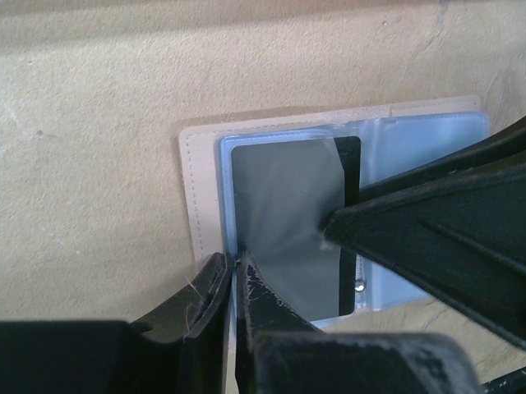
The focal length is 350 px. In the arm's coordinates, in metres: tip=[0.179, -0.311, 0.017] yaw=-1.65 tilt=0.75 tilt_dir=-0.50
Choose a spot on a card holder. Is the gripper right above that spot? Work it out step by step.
Card holder: pixel (189, 189)
Spot straight below the gripper: (228, 254)
Gap right in the image ~ -0.016 m
Gap up in the image ~ 0.030 m
Image right, in the arm's axes = (cos(yaw), sin(yaw)) = (cos(-1.65), sin(-1.65)) = (-0.079, -0.997)
Image up, in the arm's axes = (-sin(yaw), cos(yaw)) = (0.997, -0.079)
Move = gap right * image right + gap up * image up = -0.016 * (-0.079, -0.997) + 0.030 * (0.997, -0.079) = (0.031, 0.014) m
New position = tip + move = (0.179, -0.311) + (0.031, 0.014) = (0.210, -0.297) m
Distance to move = sqrt(0.031**2 + 0.014**2) = 0.034 m
Lined up (within 0.02 m)? 0.034 >= 0.02, so no
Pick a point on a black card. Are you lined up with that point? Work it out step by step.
Black card: pixel (285, 213)
Spot straight below the gripper: (228, 254)
Gap right in the image ~ 0.023 m
Gap up in the image ~ 0.018 m
Image right, in the arm's axes = (cos(yaw), sin(yaw)) = (cos(-1.65), sin(-1.65)) = (-0.079, -0.997)
Image up, in the arm's axes = (-sin(yaw), cos(yaw)) = (0.997, -0.079)
Move = gap right * image right + gap up * image up = 0.023 * (-0.079, -0.997) + 0.018 * (0.997, -0.079) = (0.016, -0.024) m
New position = tip + move = (0.179, -0.311) + (0.016, -0.024) = (0.195, -0.335) m
Distance to move = sqrt(0.016**2 + (-0.024)**2) = 0.029 m
Lined up (within 0.02 m)? 0.029 >= 0.02, so no
